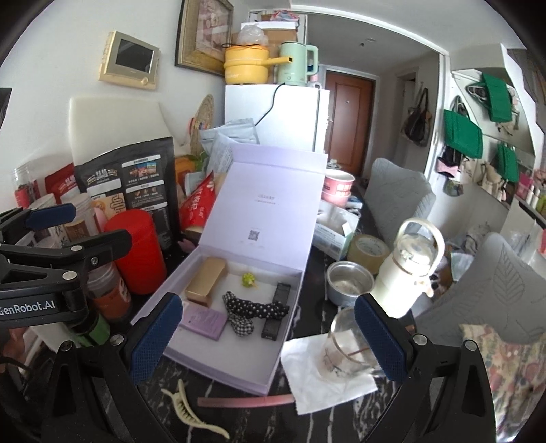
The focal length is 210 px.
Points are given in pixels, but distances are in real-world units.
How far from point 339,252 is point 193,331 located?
361 millimetres

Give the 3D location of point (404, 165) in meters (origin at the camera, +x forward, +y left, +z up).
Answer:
(2.037, -1.625, 0.807)

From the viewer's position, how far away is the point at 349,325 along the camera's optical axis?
0.241m

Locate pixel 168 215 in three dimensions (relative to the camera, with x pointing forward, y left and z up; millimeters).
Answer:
(427, 220, 37)

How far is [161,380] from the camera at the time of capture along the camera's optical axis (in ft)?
0.751

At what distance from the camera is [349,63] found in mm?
2277

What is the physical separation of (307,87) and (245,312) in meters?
1.012

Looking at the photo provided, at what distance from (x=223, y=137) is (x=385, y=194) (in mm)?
615

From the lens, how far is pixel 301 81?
81.1 centimetres

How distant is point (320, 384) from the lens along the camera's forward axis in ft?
0.805

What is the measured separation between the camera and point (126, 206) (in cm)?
36.7

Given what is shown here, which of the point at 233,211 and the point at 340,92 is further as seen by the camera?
the point at 340,92

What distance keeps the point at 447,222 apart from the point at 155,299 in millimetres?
2358

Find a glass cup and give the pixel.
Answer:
[344, 344]

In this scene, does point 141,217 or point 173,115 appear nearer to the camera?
point 141,217

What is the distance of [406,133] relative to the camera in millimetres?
1621

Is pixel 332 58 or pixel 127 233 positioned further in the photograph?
pixel 332 58

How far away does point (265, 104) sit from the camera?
0.861 meters
